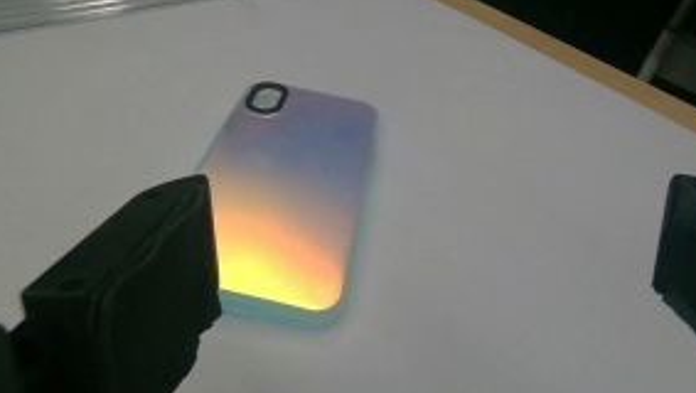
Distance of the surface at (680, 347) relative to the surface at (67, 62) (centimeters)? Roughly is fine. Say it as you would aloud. thirty-three centimetres
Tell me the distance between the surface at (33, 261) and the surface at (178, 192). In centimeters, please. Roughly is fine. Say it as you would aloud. fourteen centimetres
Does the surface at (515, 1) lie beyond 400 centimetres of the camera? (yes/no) no
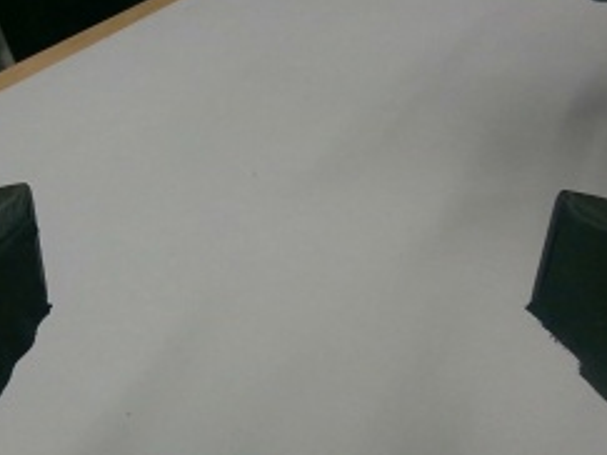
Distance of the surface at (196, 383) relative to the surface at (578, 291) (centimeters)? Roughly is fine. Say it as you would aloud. fourteen centimetres
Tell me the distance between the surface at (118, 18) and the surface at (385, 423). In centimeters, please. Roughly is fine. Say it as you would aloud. fifty-eight centimetres
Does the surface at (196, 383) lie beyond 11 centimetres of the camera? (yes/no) yes
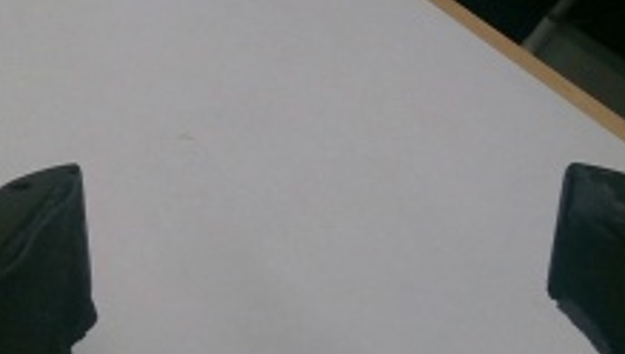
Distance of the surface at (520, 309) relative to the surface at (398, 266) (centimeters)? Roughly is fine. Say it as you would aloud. five centimetres
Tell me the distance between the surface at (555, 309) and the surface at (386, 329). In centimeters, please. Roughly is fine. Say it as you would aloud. eight centimetres
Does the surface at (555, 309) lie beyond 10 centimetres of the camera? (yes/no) yes
